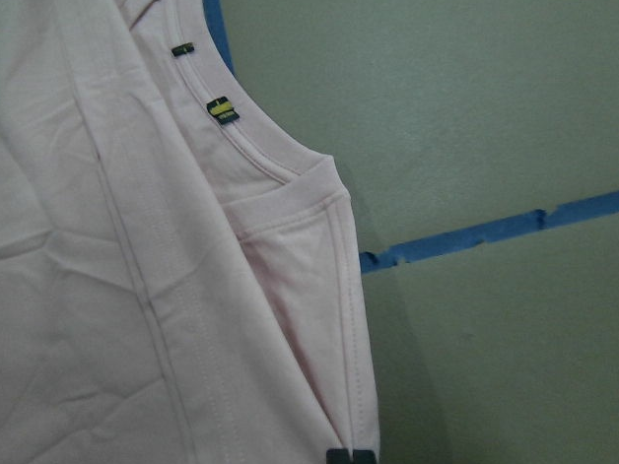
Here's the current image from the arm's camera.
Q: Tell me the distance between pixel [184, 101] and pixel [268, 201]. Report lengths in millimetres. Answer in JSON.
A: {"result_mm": 80}
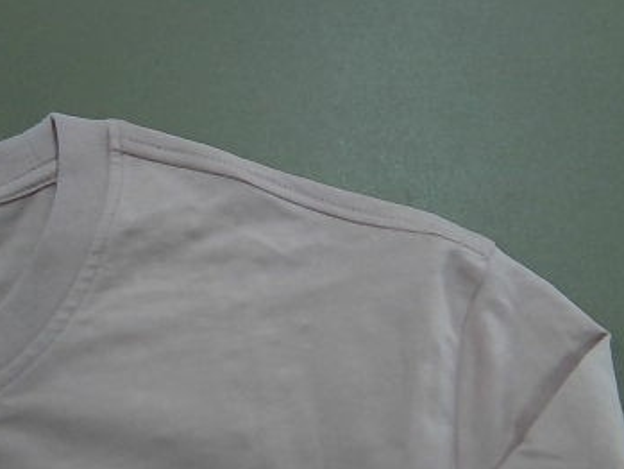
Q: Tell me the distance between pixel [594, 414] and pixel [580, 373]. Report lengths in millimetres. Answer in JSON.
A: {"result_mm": 13}
